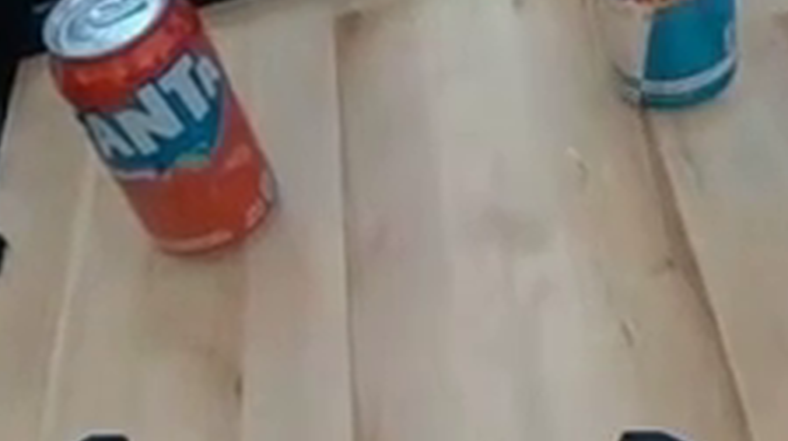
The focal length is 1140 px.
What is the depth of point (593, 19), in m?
0.542
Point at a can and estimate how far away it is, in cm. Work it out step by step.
Location: (141, 82)
Edges: (91, 145), (226, 78)
Apparent size = sqrt((226 - 91)^2 + (145 - 78)^2) = 151 px
Actual size ≈ 6.2 cm
Depth = focal length * actual size / apparent size = 1140 * 6.2 / 151 = 46.8 cm
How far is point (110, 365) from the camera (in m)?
0.503
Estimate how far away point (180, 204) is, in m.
0.494
